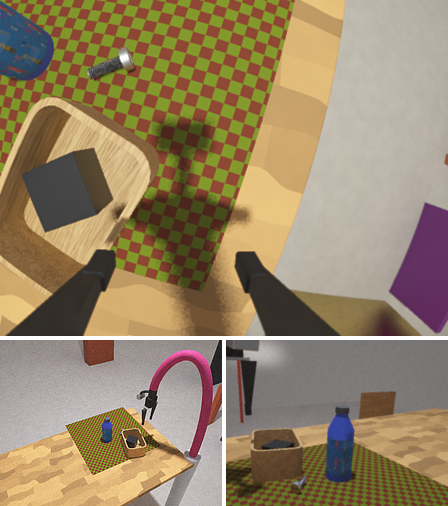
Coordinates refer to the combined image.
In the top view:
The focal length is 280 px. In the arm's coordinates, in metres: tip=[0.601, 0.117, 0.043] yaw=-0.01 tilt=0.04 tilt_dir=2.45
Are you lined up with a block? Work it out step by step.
Block: at (68, 189)
Going straight down, the gripper lands at: (180, 198)
Gap right in the image ≈ -0.089 m
Gap up in the image ≈ 0.019 m
Image right, in the arm's axes = (cos(yaw), sin(yaw)) = (cos(-0.01), sin(-0.01)) = (1.000, -0.010)
Image up, in the arm's axes = (-sin(yaw), cos(yaw)) = (0.010, 1.000)
Move = gap right × image right + gap up × image up = -0.089 × (1.000, -0.010) + 0.019 × (0.010, 1.000) = (-0.089, 0.020) m
New position = tip + move = (0.601, 0.117) + (-0.089, 0.020) = (0.512, 0.137) m
Length of the move = √((-0.089)² + 0.020²) = 0.091 m
Lined up (within 0.02 m)? 0.091 ≥ 0.02, so no
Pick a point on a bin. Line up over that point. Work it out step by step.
Bin: at (79, 240)
Going straight down, the gripper lands at: (180, 198)
Gap right in the image ≈ -0.107 m
Gap up in the image ≈ -0.046 m
Image right, in the arm's axes = (cos(yaw), sin(yaw)) = (cos(-0.01), sin(-0.01)) = (1.000, -0.010)
Image up, in the arm's axes = (-sin(yaw), cos(yaw)) = (0.010, 1.000)
Move = gap right × image right + gap up × image up = -0.107 × (1.000, -0.010) + (-0.046) × (0.010, 1.000) = (-0.107, -0.045) m
New position = tip + move = (0.601, 0.117) + (-0.107, -0.045) = (0.494, 0.072) m
Length of the move = √((-0.107)² + (-0.045)²) = 0.116 m
Lined up already (within 0.02 m)? 0.116 ≥ 0.02, so no
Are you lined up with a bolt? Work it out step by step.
Bolt: at (113, 64)
Going straight down, the gripper lands at: (180, 198)
Gap right in the image ≈ -0.063 m
Gap up in the image ≈ 0.127 m
Image right, in the arm's axes = (cos(yaw), sin(yaw)) = (cos(-0.01), sin(-0.01)) = (1.000, -0.010)
Image up, in the arm's axes = (-sin(yaw), cos(yaw)) = (0.010, 1.000)
Move = gap right × image right + gap up × image up = -0.063 × (1.000, -0.010) + 0.127 × (0.010, 1.000) = (-0.062, 0.128) m
New position = tip + move = (0.601, 0.117) + (-0.062, 0.128) = (0.539, 0.245) m
Length of the move = √((-0.062)² + 0.128²) = 0.142 m
Lined up (within 0.02 m)? 0.142 ≥ 0.02, so no
